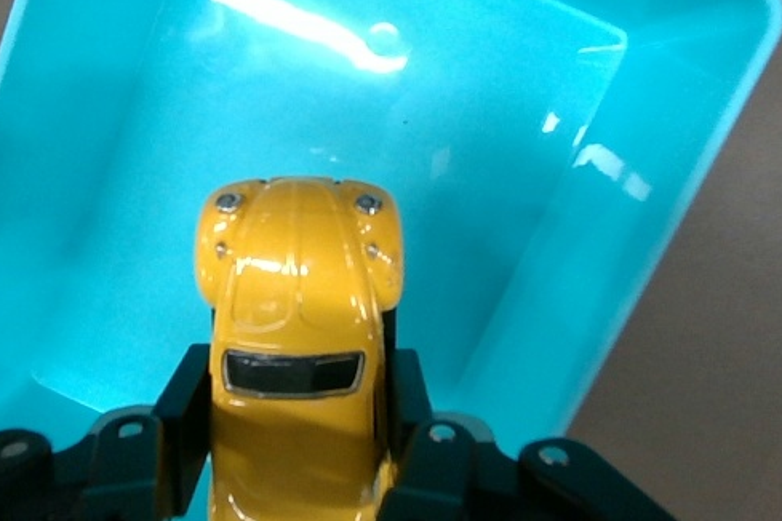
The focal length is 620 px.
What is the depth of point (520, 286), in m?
0.304
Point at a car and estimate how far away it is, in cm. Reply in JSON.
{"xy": [298, 259], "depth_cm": 13.1}
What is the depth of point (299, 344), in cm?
12.9
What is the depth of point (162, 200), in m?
0.328
